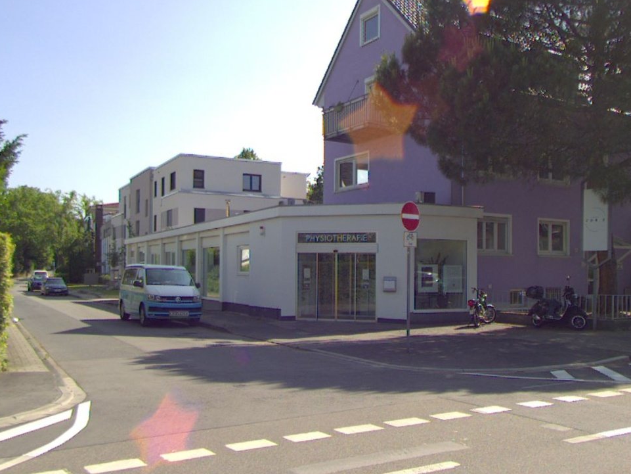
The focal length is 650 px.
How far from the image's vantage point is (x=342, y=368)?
10251mm

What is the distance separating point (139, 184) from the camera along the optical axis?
60543 mm

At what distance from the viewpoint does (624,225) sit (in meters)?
28.1

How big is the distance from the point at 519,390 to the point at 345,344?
5882 mm

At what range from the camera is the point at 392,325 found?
1776 centimetres

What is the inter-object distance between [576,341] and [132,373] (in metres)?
9.20

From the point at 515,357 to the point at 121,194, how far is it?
62.9m

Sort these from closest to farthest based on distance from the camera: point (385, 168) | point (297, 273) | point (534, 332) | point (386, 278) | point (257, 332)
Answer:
1. point (534, 332)
2. point (257, 332)
3. point (386, 278)
4. point (297, 273)
5. point (385, 168)

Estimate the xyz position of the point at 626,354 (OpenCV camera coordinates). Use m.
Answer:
(5.92, 2.15, 12.37)

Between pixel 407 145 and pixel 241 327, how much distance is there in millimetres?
9988

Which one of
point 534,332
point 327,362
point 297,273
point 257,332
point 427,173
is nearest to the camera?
point 327,362

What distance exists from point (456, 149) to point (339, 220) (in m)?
4.33

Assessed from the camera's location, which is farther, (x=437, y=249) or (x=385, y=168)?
(x=385, y=168)

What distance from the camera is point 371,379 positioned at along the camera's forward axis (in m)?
9.19

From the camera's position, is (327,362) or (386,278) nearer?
(327,362)

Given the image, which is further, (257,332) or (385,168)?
(385,168)

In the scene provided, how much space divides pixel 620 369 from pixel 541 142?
7484 millimetres

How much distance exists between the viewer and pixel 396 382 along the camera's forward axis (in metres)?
8.99

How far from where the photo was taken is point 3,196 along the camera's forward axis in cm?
1257

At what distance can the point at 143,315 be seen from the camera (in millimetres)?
20388

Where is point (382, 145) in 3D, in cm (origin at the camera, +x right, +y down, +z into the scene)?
(264, -343, 2562)

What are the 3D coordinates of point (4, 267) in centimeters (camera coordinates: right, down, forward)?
(-450, 43, 928)

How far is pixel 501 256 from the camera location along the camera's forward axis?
23937 millimetres
